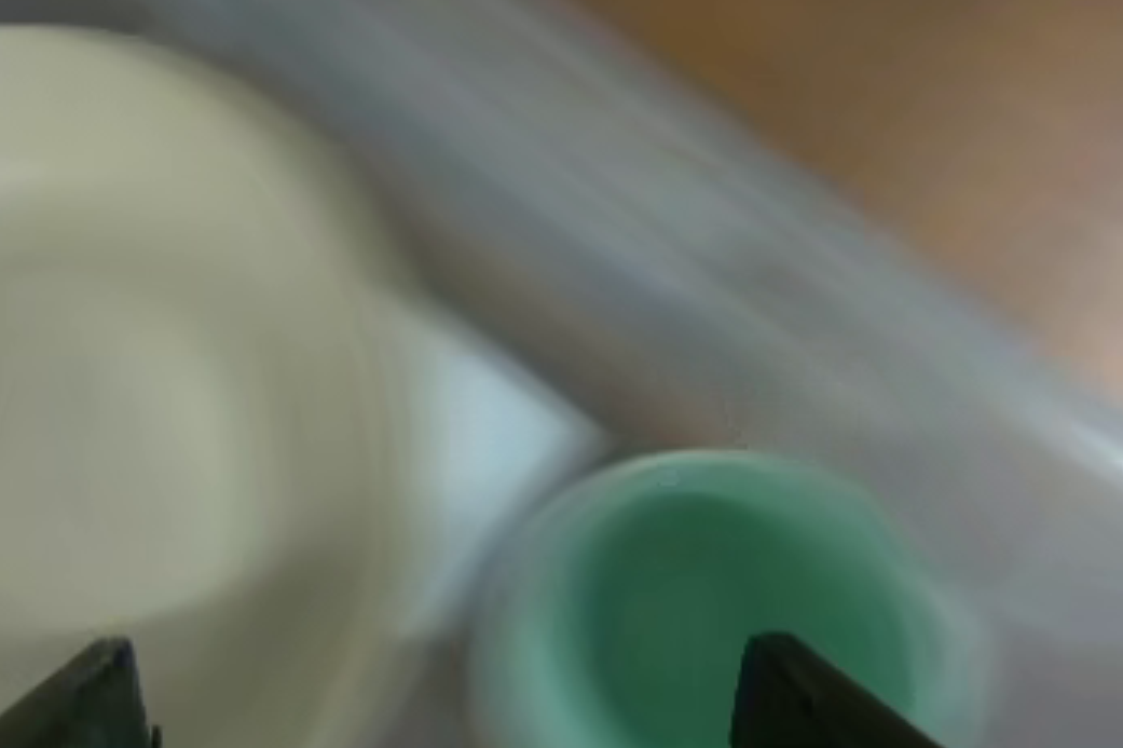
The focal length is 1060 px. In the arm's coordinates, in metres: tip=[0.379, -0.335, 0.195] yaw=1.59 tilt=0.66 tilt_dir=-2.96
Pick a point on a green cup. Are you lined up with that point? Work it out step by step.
Green cup: pixel (697, 548)
Where the gripper would land if it went straight down: (538, 582)
Offset right in the image ≈ 0.043 m
Offset up in the image ≈ 0.009 m
Image right, in the arm's axes = (cos(yaw), sin(yaw)) = (cos(1.59), sin(1.59)) = (-0.019, 1.000)
Image up, in the arm's axes = (-sin(yaw), cos(yaw)) = (-1.000, -0.019)
Move = offset right × image right + offset up × image up = 0.043 × (-0.019, 1.000) + 0.009 × (-1.000, -0.019) = (-0.010, 0.043) m
Target = tip + move = (0.379, -0.335) + (-0.010, 0.043) = (0.369, -0.292) m
Distance to move = √((-0.010)² + 0.043²) = 0.044 m
Lined up (within 0.02 m)? 0.044 ≥ 0.02, so no
